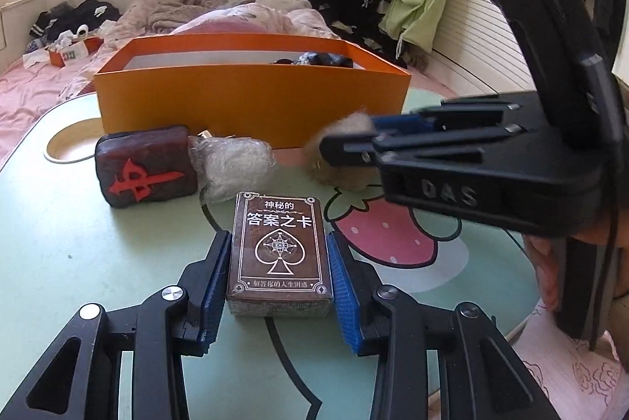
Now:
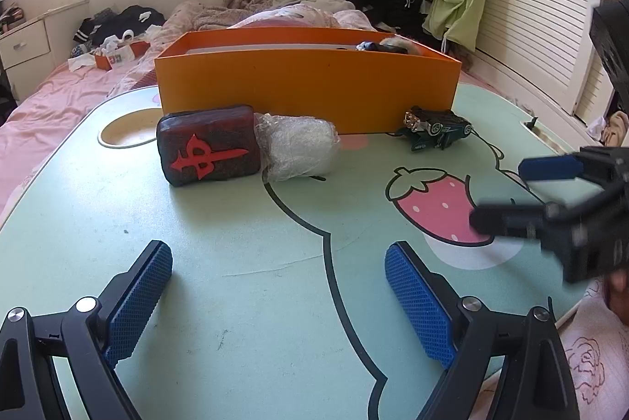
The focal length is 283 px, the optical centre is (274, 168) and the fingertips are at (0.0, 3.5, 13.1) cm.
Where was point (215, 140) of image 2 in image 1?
[150, 164]
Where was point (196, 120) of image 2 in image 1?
[132, 143]
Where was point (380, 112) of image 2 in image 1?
[319, 128]
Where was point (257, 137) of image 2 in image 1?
[192, 160]
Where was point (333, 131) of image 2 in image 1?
[270, 153]
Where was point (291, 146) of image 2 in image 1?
[226, 170]
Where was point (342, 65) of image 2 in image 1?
[282, 79]
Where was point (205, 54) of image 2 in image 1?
[143, 69]
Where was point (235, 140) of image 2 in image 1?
[170, 163]
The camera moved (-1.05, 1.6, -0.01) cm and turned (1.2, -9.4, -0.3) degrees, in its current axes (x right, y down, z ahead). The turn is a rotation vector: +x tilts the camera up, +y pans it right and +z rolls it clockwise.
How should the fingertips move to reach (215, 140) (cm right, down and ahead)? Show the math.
Same point in image 1: (150, 164)
Lens distortion: small
Corrected for the turn = (150, 164) rotated by (-1.2, 9.4, 0.3) degrees = (202, 170)
Shift in y = 170 - 140 = 30 px
Pixels from centre = 170 - 168 = 2 px
Depth = (focal length * move down - pixels from centre * move ahead) / shift = (283 * 1.6 - 2 * (-0.01)) / 30 = (452.8 - (-0.02)) / 30 = 452.82 / 30 = 15.1 cm
Right of the camera = (x - centre x) * depth / focal length = (215 - 274) * 15.1 / 283 = -3.1 cm
Down from the camera = (y - centre y) * depth / focal length = (140 - 168) * 15.1 / 283 = -1.5 cm
From the fingertips = (right, down, depth) - fingertips = (-3.1, -1.5, 15.1) - (0.0, 3.5, 13.1) = (-3.1, -5.0, 2.0) cm
Between the fingers? no
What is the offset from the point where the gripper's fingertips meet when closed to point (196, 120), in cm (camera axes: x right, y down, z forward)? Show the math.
Same point in image 1: (132, 143)
Lens distortion: large, but it mostly cancels out here
Corrected for the turn = (132, 143) rotated by (-1.2, 9.4, 0.3) degrees = (186, 150)
Shift in y = 150 - 120 = 30 px
Pixels from centre = 150 - 168 = -18 px
Depth = (focal length * move down - pixels from centre * move ahead) / shift = (283 * 1.6 - (-18) * (-0.01)) / 30 = (452.8 - 0.18) / 30 = 452.62 / 30 = 15.1 cm
Right of the camera ≈ -4.3 cm
Down from the camera ≈ -2.7 cm
From the fingertips = (right, down, depth) - fingertips = (-4.3, -2.7, 15.1) - (0.0, 3.5, 13.1) = (-4.3, -6.2, 2.0) cm
Between the fingers? no
